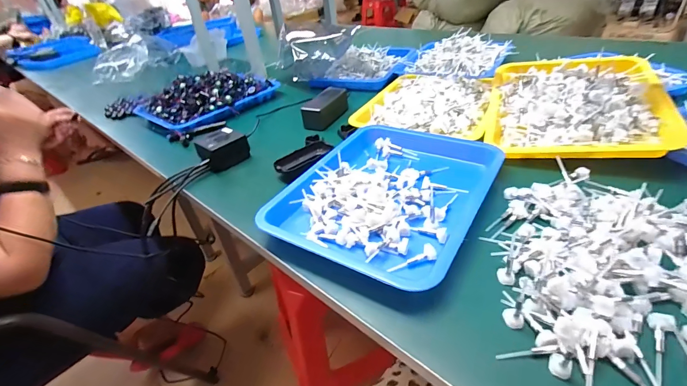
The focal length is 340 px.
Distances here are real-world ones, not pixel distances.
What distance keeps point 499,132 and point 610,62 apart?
26.1 cm

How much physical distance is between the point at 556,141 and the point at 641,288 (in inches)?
10.87

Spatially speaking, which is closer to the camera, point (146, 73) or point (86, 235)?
point (86, 235)

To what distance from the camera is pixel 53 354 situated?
0.743 m

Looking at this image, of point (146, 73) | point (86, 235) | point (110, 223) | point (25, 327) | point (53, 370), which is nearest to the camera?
point (25, 327)

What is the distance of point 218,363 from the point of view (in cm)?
108.5

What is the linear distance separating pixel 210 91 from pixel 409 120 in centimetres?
53.4

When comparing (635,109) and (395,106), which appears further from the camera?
(395,106)

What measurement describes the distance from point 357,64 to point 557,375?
87.2 centimetres

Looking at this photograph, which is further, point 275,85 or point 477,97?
point 275,85

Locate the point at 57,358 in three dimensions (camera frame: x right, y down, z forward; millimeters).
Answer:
(-636, 369, 753)

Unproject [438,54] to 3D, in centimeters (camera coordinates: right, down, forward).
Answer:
(26.1, -38.3, 93.2)

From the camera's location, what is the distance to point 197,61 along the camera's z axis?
1.319 m

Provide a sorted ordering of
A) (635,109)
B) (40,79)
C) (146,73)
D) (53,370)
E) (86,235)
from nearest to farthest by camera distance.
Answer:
(635,109)
(53,370)
(86,235)
(146,73)
(40,79)

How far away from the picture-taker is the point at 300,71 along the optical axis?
2.882 feet

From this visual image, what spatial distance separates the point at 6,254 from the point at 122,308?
283mm

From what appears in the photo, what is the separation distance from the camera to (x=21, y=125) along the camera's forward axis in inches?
23.79

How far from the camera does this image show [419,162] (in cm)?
58.1

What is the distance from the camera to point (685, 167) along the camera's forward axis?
18.65 inches

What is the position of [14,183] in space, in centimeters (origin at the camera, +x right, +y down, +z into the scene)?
(-62.7, -1.9, 64.6)

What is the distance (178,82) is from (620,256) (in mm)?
948

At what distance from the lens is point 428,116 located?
65.3 centimetres

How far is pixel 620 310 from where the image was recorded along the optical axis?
1.037ft
